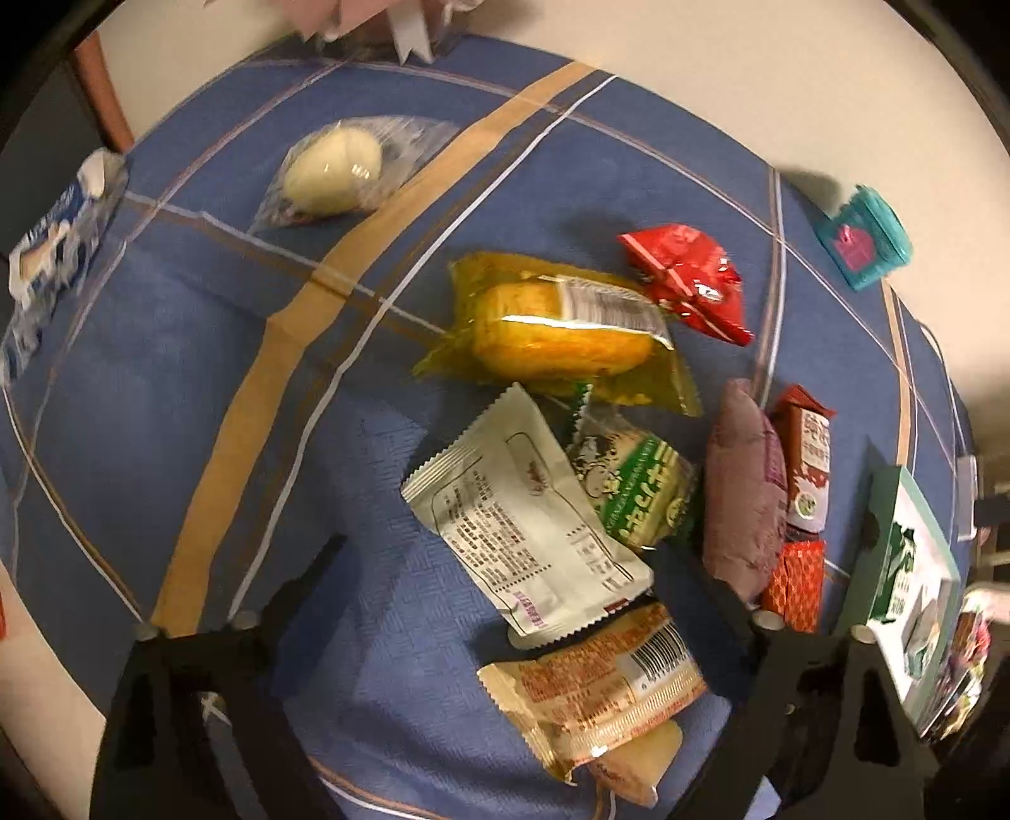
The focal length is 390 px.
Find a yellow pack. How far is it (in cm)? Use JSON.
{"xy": [545, 325], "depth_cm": 12.7}
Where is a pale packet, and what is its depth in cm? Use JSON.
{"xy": [503, 496], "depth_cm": 12.2}
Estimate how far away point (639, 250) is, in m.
0.14
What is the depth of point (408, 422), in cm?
15.2
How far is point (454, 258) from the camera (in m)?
0.17
